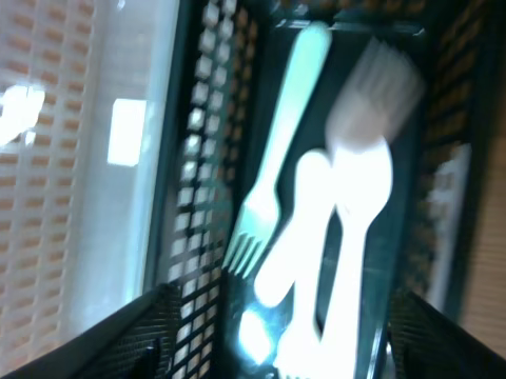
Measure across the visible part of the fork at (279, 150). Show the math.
Physical span ≈ 16.1 cm
Opposite edges: (240, 274), (320, 23)
Apparent span = √((320 - 240)² + (274 - 23)²) = 263 px
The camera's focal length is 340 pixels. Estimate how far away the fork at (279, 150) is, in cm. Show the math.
Distance = focal length × physical span / apparent span = 340 × 16.1 / 263 = 20.8 cm
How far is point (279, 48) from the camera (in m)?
0.213
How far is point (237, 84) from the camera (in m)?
0.192
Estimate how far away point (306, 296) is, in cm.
20.7
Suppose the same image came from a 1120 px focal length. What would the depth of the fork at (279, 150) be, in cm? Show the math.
Distance = focal length × physical span / apparent span = 1120 × 16.1 / 263 = 68.6 cm
